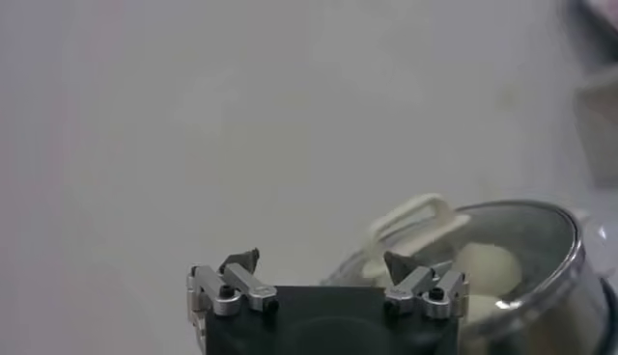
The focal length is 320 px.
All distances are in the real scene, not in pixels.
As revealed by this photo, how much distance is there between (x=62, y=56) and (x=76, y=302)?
45.3cm

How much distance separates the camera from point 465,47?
71.5cm

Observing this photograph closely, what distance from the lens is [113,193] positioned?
1.940ft

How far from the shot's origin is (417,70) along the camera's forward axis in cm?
69.2

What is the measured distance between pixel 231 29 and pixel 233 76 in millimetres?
95

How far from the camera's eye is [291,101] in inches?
25.36

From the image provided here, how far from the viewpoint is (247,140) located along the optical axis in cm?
63.0

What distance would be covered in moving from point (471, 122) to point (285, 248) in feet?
1.64

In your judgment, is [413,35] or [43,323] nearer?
[43,323]

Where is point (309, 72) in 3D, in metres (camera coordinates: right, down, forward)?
(0.001, -0.224, 0.650)

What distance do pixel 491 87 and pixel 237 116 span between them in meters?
0.58

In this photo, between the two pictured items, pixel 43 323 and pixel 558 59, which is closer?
pixel 43 323

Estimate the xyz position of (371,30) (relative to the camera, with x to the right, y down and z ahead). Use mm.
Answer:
(133, -325, 677)

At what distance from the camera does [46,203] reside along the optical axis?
0.57 m

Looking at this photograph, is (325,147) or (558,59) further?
(558,59)

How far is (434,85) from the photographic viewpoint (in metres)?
0.70

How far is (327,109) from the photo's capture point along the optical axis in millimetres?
656
